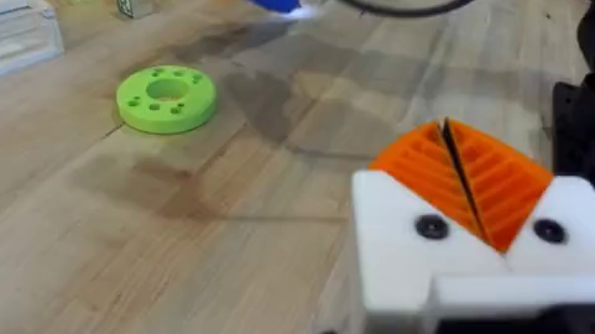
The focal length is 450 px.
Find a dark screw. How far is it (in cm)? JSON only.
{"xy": [432, 228], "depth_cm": 11.4}
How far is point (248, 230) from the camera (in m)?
0.335
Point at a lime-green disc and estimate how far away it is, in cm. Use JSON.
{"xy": [166, 97], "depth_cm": 43.9}
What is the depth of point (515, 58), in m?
0.617
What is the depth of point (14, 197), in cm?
32.8
